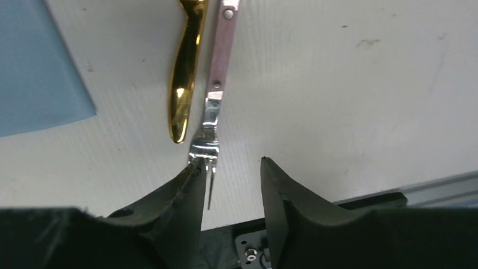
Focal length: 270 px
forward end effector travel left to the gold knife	0.062 m
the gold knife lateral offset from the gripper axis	left by 0.038 m
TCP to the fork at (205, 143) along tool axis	0.050 m
